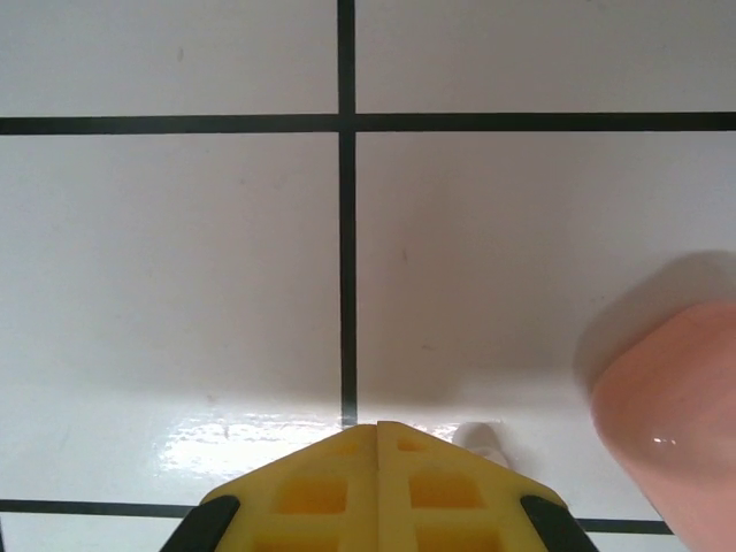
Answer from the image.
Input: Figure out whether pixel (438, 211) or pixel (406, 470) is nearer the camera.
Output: Pixel (406, 470), by the look of it.
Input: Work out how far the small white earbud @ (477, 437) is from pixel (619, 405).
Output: approx 0.034 meters
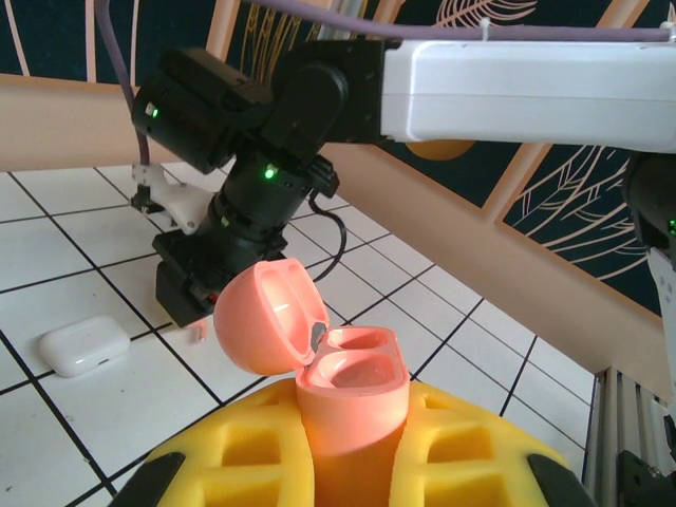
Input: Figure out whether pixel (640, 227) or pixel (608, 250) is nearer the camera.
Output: Pixel (640, 227), by the look of it.
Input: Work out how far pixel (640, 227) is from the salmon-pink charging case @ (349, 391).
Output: approx 0.322 meters
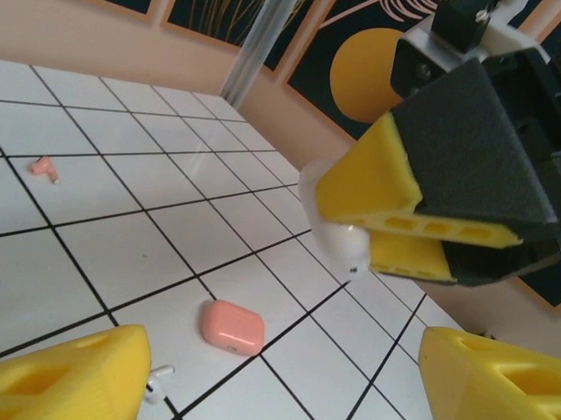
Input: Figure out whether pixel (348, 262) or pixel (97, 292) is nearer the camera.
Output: Pixel (348, 262), by the look of it.
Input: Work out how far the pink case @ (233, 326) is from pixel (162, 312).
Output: approx 0.064 meters
